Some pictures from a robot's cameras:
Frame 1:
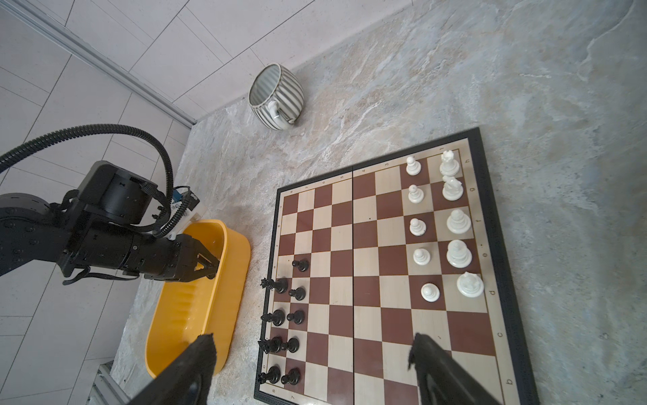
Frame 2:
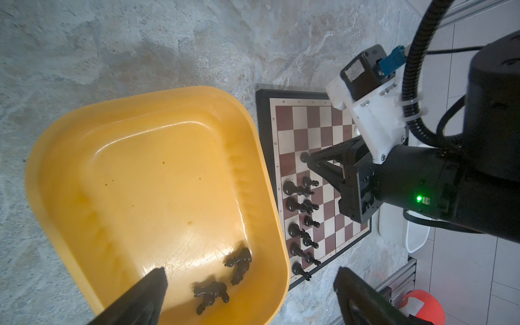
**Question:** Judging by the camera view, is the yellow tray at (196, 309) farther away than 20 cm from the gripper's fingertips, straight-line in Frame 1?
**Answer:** yes

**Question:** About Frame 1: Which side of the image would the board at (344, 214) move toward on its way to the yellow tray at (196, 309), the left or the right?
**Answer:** left

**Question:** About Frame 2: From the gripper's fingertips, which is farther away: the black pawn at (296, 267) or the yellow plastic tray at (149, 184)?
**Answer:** the black pawn

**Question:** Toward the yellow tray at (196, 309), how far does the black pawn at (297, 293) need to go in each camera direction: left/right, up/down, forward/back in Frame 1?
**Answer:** 21.1 cm left; 7.9 cm down; 15.8 cm forward

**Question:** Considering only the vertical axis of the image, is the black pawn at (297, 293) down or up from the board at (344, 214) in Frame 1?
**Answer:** down

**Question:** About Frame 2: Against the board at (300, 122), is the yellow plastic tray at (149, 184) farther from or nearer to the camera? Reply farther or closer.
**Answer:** closer

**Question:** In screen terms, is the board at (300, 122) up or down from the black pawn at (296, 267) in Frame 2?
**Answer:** up

